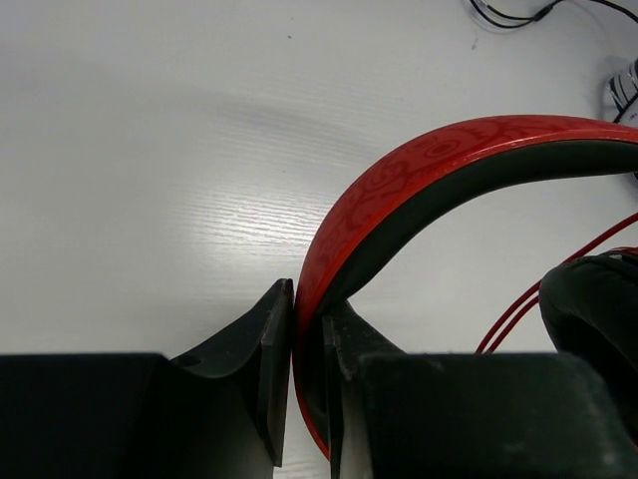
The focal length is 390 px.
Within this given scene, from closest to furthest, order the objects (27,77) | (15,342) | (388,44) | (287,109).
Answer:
(15,342), (27,77), (287,109), (388,44)

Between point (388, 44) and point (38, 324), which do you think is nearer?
point (38, 324)

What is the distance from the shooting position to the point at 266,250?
272 mm

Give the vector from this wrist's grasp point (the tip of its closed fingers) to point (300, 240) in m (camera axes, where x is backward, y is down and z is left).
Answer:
(-0.134, -0.019, 0.010)

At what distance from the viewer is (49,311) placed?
21.6cm

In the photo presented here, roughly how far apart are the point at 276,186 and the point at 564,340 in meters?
0.200

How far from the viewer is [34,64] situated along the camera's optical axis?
0.780 feet

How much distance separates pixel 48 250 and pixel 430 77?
339 millimetres

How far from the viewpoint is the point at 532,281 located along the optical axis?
14.42 inches

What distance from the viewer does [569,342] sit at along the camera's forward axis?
6.24 inches

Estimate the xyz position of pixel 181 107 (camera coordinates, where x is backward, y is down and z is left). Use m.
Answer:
(-0.269, -0.095, 0.097)

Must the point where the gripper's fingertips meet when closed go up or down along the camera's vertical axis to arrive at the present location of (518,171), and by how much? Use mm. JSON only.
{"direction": "up", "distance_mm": 35}

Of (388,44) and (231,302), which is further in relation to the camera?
(388,44)

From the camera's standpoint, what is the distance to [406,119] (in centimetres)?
34.5

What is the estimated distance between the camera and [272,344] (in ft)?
0.283

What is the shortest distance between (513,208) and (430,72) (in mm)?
153

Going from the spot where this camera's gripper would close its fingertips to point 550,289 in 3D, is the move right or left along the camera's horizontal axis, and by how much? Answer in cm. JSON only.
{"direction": "right", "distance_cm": 10.1}

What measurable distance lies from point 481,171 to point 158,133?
0.227 meters

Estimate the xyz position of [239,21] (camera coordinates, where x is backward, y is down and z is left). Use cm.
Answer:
(-30.0, -17.3, 6.4)

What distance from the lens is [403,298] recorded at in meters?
0.307

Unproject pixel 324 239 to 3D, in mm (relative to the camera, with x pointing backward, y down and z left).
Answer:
(-114, -1, -1)

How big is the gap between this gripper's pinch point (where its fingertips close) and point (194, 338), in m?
0.126

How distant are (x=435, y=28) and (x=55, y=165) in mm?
354

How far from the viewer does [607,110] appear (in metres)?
0.468

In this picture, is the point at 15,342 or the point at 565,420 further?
the point at 15,342

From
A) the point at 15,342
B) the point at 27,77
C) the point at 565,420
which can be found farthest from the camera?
the point at 27,77

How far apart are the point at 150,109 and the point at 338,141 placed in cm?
13.9
